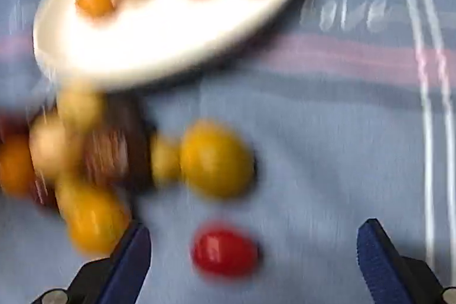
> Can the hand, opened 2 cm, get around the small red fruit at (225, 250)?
No.
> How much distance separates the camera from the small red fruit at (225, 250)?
Estimated at 16.3 cm.
